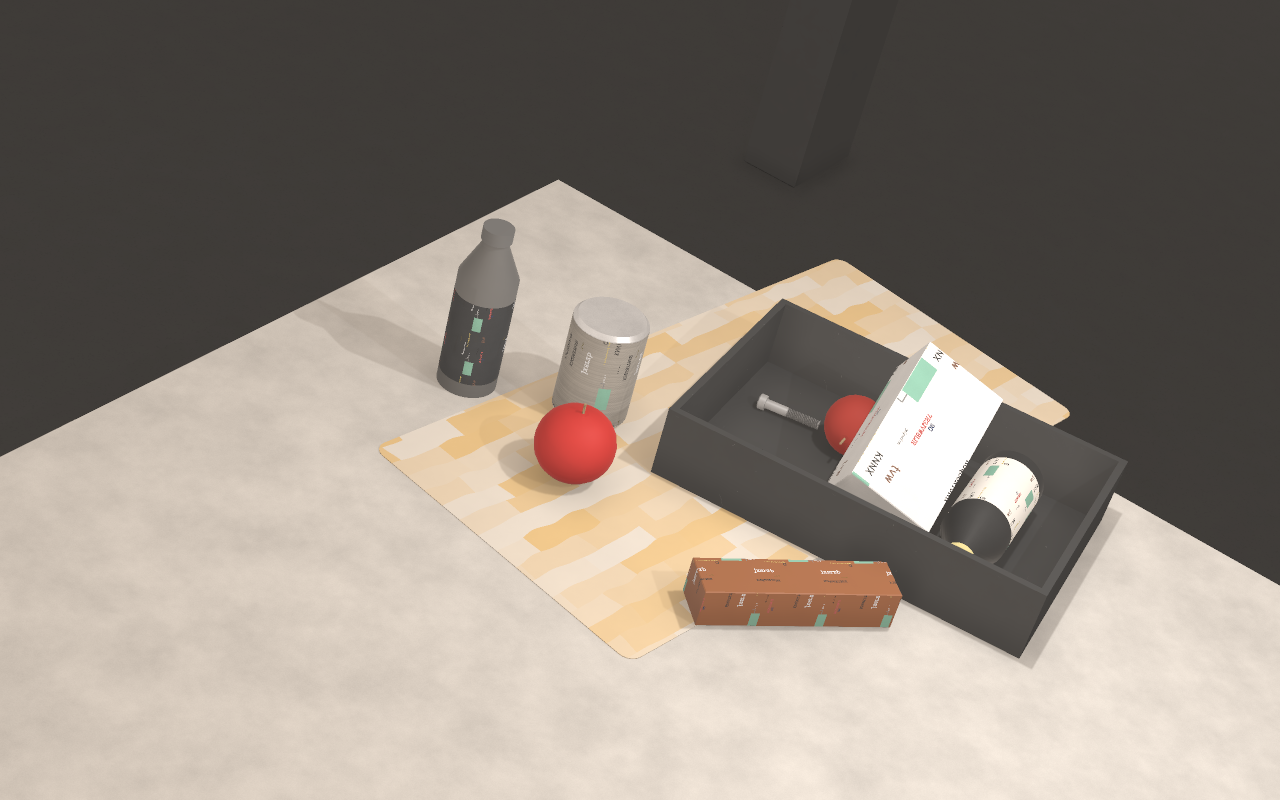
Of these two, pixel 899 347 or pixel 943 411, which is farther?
pixel 899 347

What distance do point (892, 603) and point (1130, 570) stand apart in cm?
30.4

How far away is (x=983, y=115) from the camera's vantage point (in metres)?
4.500

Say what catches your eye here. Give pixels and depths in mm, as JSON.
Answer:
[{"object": "box", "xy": [918, 437], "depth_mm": 1912}, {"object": "bottle", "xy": [480, 314], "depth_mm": 1932}]

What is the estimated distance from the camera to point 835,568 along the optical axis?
1.836m

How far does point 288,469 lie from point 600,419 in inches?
11.12

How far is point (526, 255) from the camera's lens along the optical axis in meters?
2.218

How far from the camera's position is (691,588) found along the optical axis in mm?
1805

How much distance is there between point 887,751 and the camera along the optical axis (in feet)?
5.643

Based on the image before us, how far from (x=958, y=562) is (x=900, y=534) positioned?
5.7cm

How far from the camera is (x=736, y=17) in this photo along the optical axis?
4.624 metres

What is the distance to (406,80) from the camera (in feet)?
13.252

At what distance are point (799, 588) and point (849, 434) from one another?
252 mm

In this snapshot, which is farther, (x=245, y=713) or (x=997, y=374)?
(x=997, y=374)

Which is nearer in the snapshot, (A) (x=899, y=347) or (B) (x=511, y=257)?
(B) (x=511, y=257)

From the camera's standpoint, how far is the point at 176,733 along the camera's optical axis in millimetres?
1561

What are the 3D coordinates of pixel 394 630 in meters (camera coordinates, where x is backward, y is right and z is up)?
(-1.704, -0.201, -0.189)

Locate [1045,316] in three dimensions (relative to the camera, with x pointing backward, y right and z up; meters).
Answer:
(-3.855, 0.751, 0.155)
